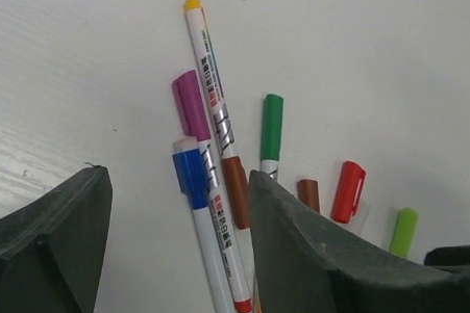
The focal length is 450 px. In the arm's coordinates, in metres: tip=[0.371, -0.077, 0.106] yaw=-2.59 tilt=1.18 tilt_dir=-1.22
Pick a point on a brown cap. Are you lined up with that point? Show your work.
Brown cap: pixel (232, 170)
Spot straight below the gripper: (104, 200)
Error right in the picture ~ 0.073 m
Error up in the picture ~ 0.020 m
Picture right, in the arm's axes = (cos(yaw), sin(yaw)) = (cos(-2.59), sin(-2.59)) = (-0.852, -0.524)
Picture up, in the arm's axes = (-sin(yaw), cos(yaw)) = (0.524, -0.852)
Move = error right * picture right + error up * picture up = 0.073 * (-0.852, -0.524) + 0.020 * (0.524, -0.852) = (-0.052, -0.055) m
Target = tip + move = (0.371, -0.077) + (-0.052, -0.055) = (0.319, -0.132) m
Length of the move = sqrt((-0.052)**2 + (-0.055)**2) = 0.076 m
Lined up (within 0.02 m)? 0.076 >= 0.02, so no
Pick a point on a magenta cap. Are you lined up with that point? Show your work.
Magenta cap: pixel (187, 87)
Spot straight below the gripper: (104, 200)
Error right in the picture ~ 0.042 m
Error up in the picture ~ 0.065 m
Picture right, in the arm's axes = (cos(yaw), sin(yaw)) = (cos(-2.59), sin(-2.59)) = (-0.852, -0.524)
Picture up, in the arm's axes = (-sin(yaw), cos(yaw)) = (0.524, -0.852)
Move = error right * picture right + error up * picture up = 0.042 * (-0.852, -0.524) + 0.065 * (0.524, -0.852) = (-0.002, -0.077) m
Target = tip + move = (0.371, -0.077) + (-0.002, -0.077) = (0.369, -0.154) m
Length of the move = sqrt((-0.002)**2 + (-0.077)**2) = 0.077 m
Lined up (within 0.02 m)? 0.077 >= 0.02, so no
